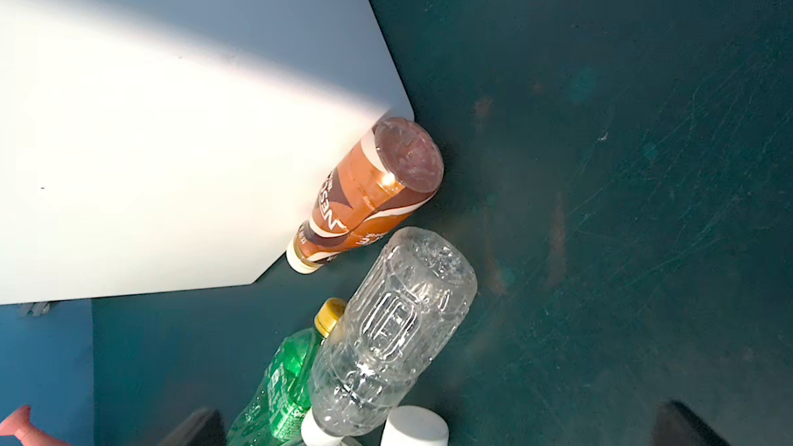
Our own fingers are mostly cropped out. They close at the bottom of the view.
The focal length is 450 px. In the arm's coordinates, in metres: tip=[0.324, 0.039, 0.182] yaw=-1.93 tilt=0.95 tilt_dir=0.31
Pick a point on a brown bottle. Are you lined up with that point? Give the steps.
Brown bottle: pixel (383, 180)
Spot straight below the gripper: (648, 346)
Error right in the picture ≈ -0.126 m
Error up in the picture ≈ 0.087 m
Picture right, in the arm's axes = (cos(yaw), sin(yaw)) = (cos(-1.93), sin(-1.93)) = (-0.352, -0.936)
Picture up, in the arm's axes = (-sin(yaw), cos(yaw)) = (0.936, -0.352)
Move = error right × picture right + error up × picture up = -0.126 × (-0.352, -0.936) + 0.087 × (0.936, -0.352) = (0.126, 0.087) m
Goal = tip + move = (0.324, 0.039) + (0.126, 0.087) = (0.450, 0.126) m
Length of the move = √(0.126² + 0.087²) = 0.153 m
Lined up (within 0.02 m)? 0.153 ≥ 0.02, so no
